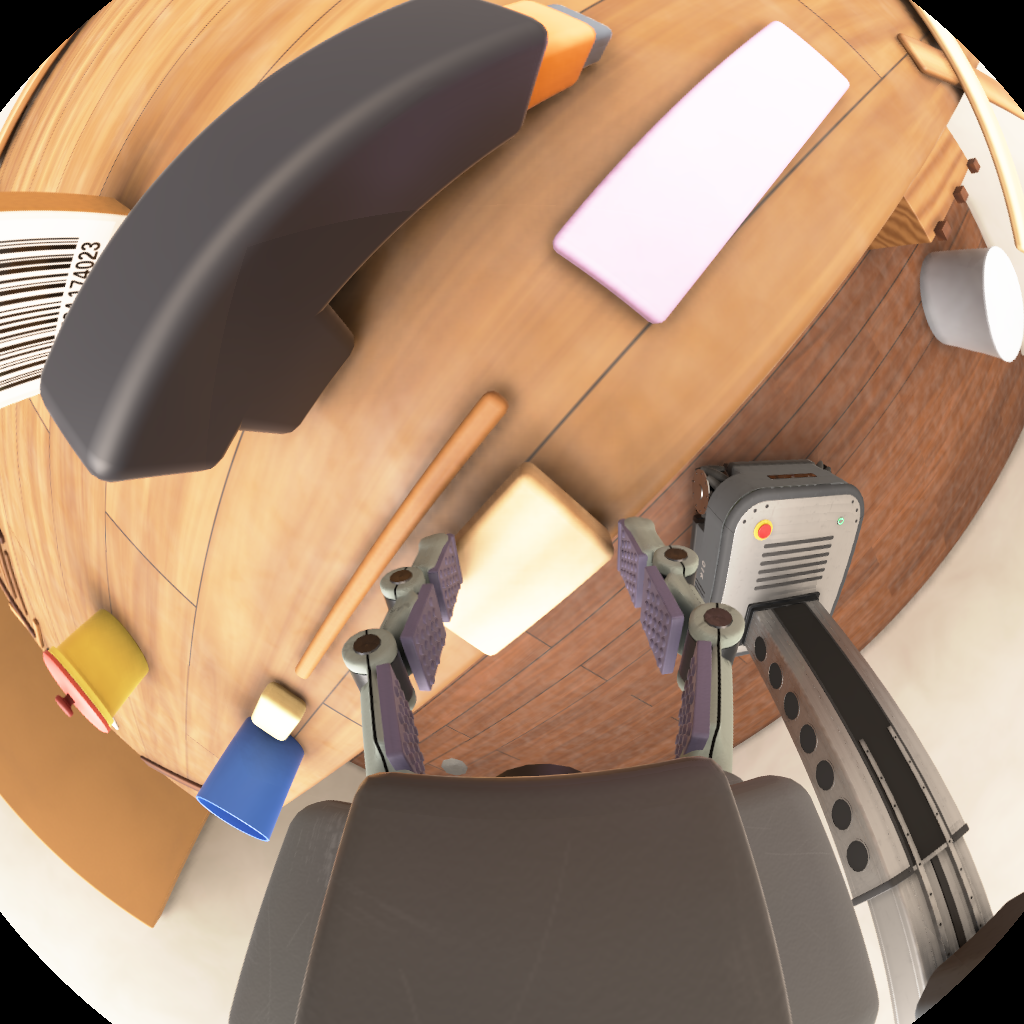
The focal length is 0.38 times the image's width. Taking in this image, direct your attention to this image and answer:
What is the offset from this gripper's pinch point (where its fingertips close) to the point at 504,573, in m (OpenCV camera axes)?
(-0.013, 0.003, 0.017)

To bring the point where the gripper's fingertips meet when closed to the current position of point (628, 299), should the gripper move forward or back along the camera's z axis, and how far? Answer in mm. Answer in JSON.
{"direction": "back", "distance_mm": 18}

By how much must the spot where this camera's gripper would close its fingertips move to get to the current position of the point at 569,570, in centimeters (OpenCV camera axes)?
(1.3, 0.2, 1.4)

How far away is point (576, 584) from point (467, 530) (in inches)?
1.92

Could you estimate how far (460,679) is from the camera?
1.275 m

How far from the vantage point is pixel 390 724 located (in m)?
0.070

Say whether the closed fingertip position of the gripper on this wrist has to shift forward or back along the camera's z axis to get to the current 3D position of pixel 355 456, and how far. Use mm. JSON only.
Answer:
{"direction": "forward", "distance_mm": 25}

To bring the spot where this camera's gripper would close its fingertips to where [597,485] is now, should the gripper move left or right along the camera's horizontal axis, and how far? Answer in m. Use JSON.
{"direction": "right", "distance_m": 0.026}

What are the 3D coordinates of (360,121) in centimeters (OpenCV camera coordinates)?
(-3.0, -7.7, 4.5)

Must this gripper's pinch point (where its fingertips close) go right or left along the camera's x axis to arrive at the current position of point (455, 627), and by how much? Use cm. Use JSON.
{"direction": "left", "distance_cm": 3.5}

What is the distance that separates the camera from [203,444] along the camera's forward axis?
7.9 cm

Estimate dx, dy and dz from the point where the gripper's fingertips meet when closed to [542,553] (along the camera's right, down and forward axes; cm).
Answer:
(0.2, -0.6, 1.2)

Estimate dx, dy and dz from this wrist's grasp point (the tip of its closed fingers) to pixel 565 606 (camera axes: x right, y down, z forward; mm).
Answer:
(146, 253, 970)

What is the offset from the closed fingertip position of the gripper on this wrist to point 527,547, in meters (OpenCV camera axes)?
(-0.004, -0.008, 0.012)

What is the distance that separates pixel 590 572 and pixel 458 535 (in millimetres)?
56

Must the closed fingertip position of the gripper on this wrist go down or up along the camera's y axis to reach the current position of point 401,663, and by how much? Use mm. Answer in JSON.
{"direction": "down", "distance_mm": 19}

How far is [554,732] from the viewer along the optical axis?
1382mm

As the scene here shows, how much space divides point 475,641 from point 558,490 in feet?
0.257

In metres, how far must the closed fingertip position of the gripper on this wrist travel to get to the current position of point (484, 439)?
0.058

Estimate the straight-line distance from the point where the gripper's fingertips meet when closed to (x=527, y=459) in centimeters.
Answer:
4.8
